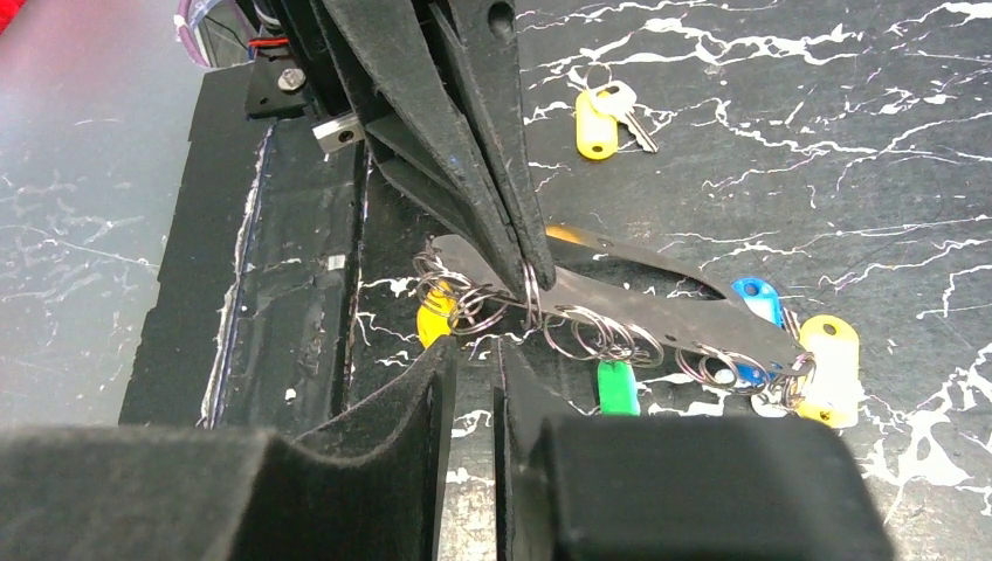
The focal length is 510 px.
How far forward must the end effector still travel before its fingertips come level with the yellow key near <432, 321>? 65 mm
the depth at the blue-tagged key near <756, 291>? 227 mm
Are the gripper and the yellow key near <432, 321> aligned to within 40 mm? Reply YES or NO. NO
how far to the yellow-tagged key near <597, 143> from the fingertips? 169 mm
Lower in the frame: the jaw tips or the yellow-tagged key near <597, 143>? the jaw tips
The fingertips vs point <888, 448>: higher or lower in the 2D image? higher
